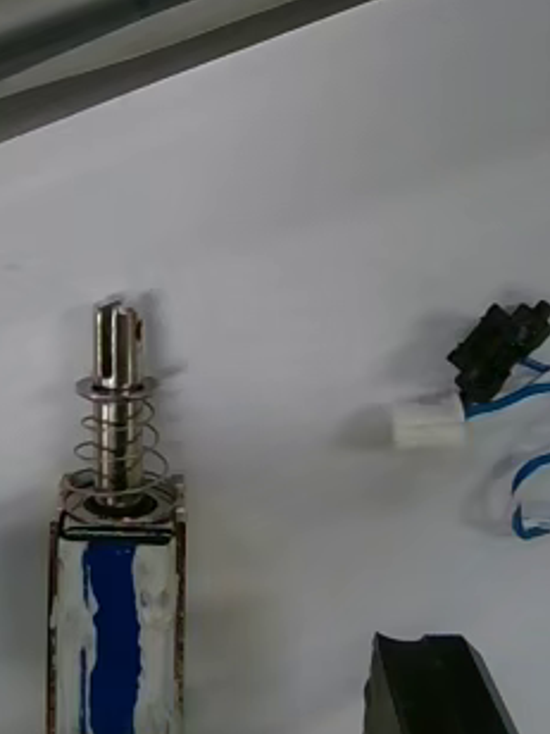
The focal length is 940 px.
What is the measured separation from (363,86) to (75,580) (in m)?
0.06

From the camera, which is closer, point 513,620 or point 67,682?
point 67,682

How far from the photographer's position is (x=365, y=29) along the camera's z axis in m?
0.10

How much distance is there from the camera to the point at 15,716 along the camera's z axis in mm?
129

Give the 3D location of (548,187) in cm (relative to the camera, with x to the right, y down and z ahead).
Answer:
(3.2, -2.1, 11.3)

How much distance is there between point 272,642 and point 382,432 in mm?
33

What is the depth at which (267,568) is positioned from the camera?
0.416 feet

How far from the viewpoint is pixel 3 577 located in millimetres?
121

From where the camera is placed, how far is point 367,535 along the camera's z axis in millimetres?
127

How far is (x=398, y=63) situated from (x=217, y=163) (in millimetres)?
23

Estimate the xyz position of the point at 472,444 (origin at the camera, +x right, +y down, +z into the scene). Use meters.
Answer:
(0.025, 0.009, 0.125)

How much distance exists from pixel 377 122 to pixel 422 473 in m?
0.04

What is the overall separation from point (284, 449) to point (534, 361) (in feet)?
0.11

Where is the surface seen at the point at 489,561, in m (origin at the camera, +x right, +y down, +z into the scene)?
(0.028, 0.025, 0.132)

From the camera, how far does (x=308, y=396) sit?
118 millimetres

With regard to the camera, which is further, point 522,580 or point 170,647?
point 522,580

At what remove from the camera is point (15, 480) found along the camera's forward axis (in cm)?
11.6

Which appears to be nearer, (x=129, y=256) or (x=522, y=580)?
(x=129, y=256)

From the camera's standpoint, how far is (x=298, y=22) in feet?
0.33

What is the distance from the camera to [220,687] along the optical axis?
0.13m
